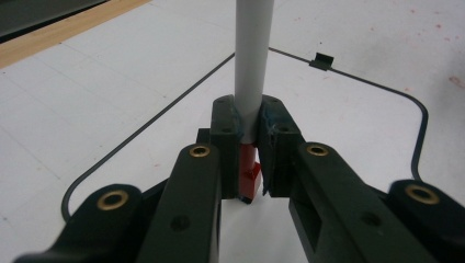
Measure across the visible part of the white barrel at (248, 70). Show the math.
True size ≈ 1.1 cm
Edges: (235, 69), (265, 72)
Size in the image = √((265 - 235)² + (72 - 69)²) = 30 px
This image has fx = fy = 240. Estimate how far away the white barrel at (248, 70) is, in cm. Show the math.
Depth = focal length × true size / size in the image = 240 × 1.1 / 30 = 8.8 cm
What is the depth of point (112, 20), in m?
0.282
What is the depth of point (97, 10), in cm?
33.4
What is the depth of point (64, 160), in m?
0.154
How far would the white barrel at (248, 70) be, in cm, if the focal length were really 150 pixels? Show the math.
Depth = focal length × true size / size in the image = 150 × 1.1 / 30 = 5.5 cm
